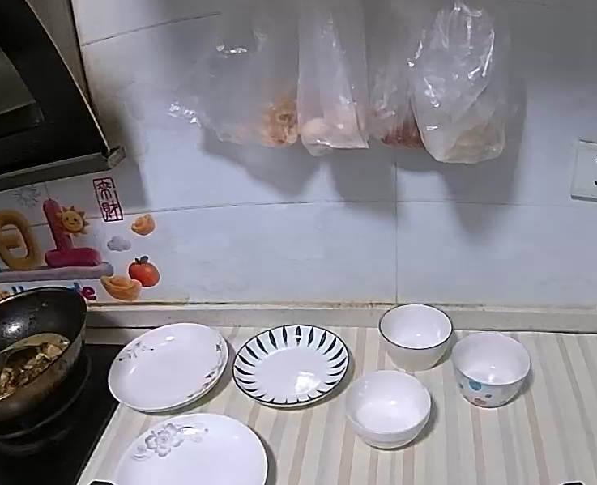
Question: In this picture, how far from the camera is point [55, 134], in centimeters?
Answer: 65.7 centimetres

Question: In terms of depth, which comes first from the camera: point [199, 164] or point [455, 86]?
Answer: point [455, 86]

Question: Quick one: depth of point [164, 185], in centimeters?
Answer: 78.7 centimetres

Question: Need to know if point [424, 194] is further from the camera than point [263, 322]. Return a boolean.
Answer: false

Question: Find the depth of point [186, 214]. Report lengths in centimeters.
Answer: 80.8 centimetres

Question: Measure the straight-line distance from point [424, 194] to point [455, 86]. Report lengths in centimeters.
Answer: 24.6 centimetres

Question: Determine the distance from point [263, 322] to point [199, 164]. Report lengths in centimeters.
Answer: 30.2 centimetres

